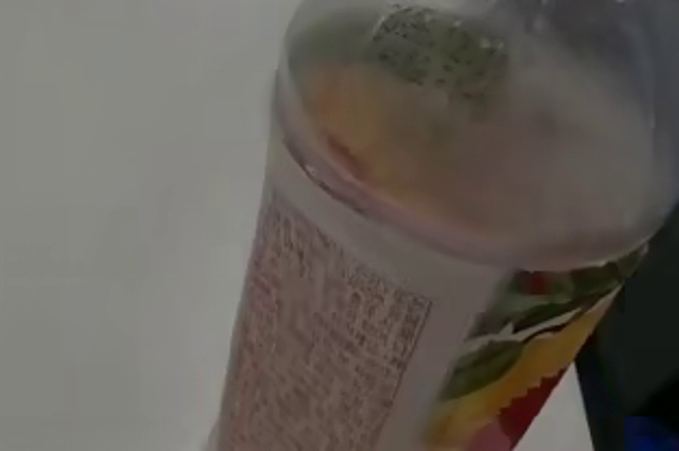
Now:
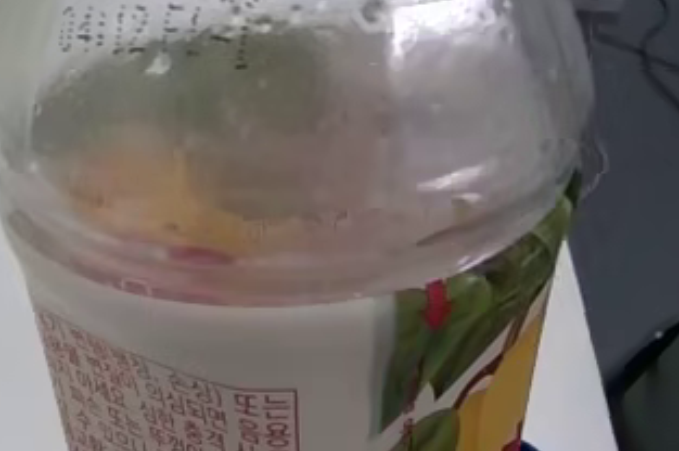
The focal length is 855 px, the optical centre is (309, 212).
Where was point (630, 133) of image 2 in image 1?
hidden
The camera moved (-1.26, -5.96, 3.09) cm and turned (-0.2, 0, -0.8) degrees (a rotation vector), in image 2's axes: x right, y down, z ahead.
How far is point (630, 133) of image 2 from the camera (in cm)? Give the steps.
In image 1: hidden, so can't triangulate
Depth by eye ≈ 180.2 cm
